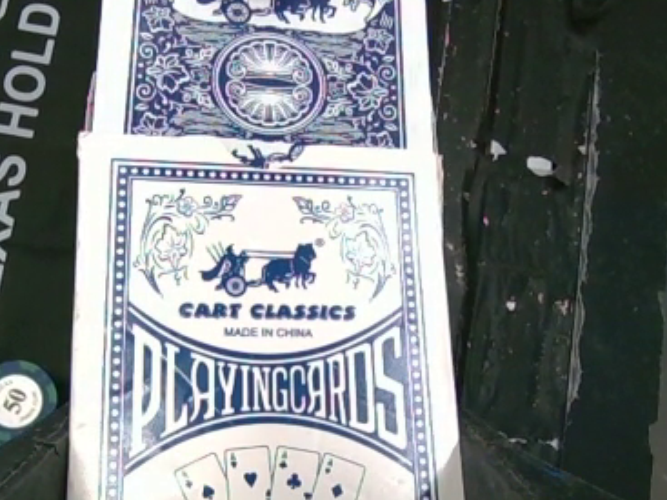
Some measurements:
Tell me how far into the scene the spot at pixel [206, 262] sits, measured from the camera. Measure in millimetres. 119 millimetres.
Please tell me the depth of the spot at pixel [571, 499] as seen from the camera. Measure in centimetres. 8.8 centimetres or so.
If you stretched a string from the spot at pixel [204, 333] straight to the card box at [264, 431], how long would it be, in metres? Close to 0.019 metres.
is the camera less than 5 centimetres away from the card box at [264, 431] nope
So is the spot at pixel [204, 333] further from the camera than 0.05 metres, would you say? yep
